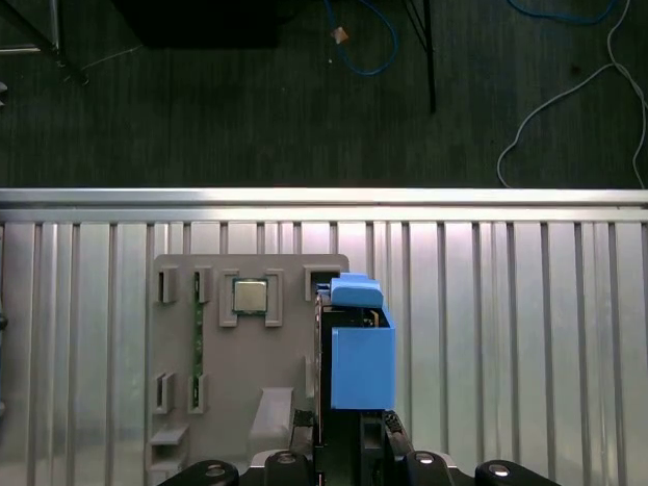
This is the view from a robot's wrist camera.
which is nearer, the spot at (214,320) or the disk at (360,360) the disk at (360,360)
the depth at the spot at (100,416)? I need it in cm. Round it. about 42 cm
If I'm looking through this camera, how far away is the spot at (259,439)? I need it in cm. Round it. about 29 cm
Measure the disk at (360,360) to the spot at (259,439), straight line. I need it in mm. about 206 mm
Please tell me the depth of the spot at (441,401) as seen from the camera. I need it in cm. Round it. about 44 cm
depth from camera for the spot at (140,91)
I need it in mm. about 1268 mm
